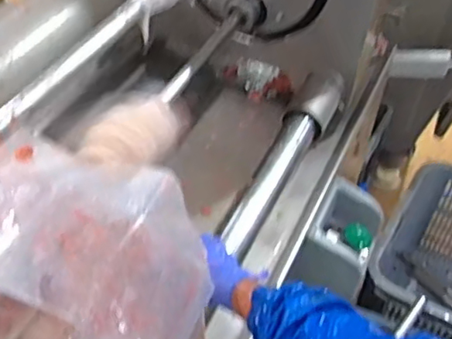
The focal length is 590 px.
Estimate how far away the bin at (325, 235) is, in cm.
90.4
